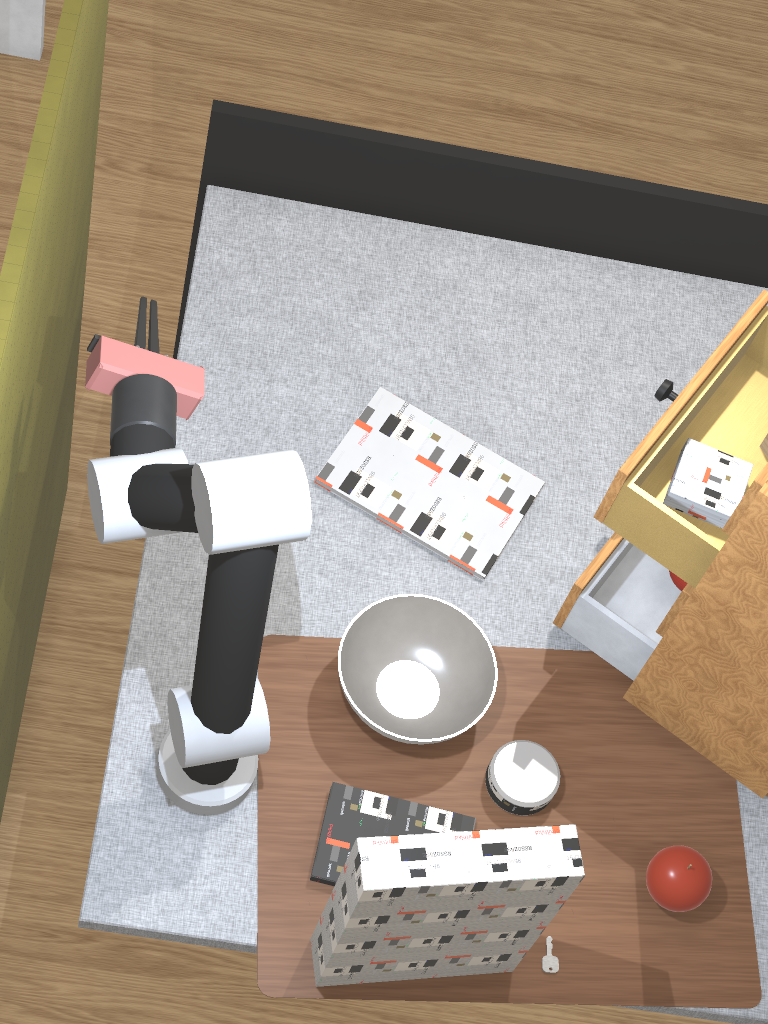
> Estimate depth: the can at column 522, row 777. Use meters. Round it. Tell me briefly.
About 2.4 m.
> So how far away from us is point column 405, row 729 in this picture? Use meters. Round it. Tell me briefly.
Close to 2.5 m.
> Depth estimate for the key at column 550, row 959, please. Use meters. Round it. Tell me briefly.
2.4 m from the camera.
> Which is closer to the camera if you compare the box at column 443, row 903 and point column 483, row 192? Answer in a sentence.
That's the box at column 443, row 903.
